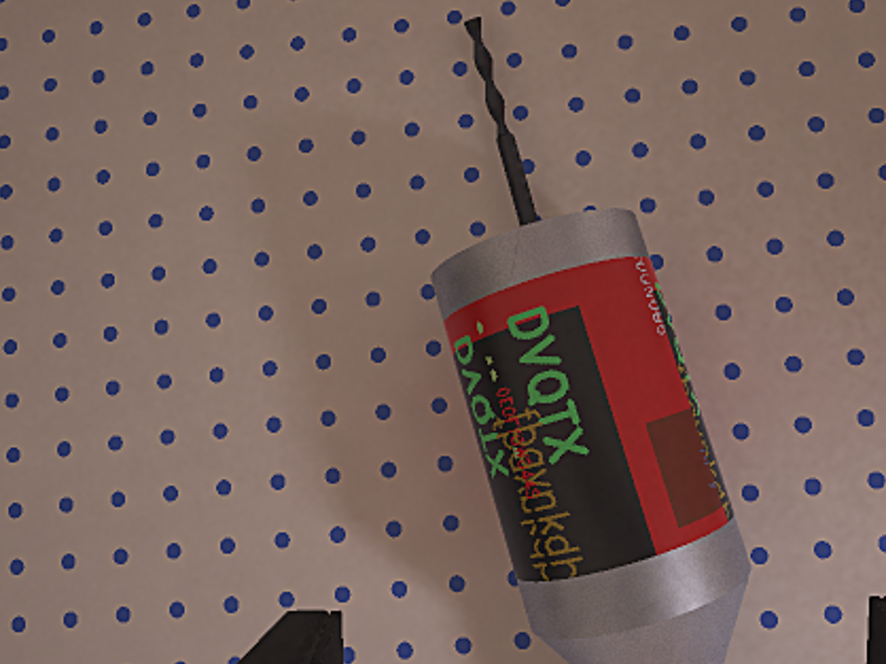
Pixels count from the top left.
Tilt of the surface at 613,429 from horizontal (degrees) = 13°
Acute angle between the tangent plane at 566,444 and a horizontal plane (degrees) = 10°
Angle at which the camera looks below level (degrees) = 77°
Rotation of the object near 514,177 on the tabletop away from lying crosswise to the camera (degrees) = 75°
